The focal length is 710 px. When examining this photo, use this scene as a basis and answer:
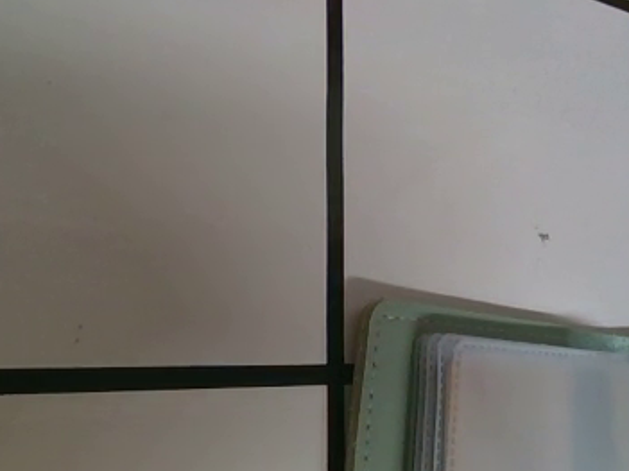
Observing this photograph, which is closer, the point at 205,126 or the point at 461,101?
the point at 205,126

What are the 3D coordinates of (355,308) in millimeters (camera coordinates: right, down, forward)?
(8, 15, 142)

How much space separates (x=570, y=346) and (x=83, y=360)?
111mm

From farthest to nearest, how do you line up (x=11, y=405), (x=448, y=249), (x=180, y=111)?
(x=448, y=249)
(x=180, y=111)
(x=11, y=405)

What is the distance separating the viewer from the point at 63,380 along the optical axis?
114 mm

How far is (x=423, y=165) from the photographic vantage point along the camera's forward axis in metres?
0.155

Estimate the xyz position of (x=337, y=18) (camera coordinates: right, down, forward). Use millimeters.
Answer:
(5, -45, 150)

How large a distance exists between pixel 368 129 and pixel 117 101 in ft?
0.168

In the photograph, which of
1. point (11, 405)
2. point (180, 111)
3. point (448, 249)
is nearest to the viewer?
point (11, 405)

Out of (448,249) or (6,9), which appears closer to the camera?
(6,9)

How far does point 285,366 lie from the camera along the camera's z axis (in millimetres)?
133

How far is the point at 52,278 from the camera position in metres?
0.116

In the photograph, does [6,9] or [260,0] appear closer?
[6,9]

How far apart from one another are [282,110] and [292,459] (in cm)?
6.7

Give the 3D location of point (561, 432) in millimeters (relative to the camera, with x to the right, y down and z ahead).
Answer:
(53, 42, 148)

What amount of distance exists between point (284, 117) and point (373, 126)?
0.068ft

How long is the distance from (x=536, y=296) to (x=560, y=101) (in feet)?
0.168

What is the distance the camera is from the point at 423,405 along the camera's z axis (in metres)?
0.136

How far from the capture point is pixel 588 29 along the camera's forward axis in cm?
18.8

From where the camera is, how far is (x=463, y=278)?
156 millimetres

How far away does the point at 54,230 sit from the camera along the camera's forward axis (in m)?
0.117

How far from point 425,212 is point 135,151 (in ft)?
0.206

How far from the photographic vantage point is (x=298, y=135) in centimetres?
14.1
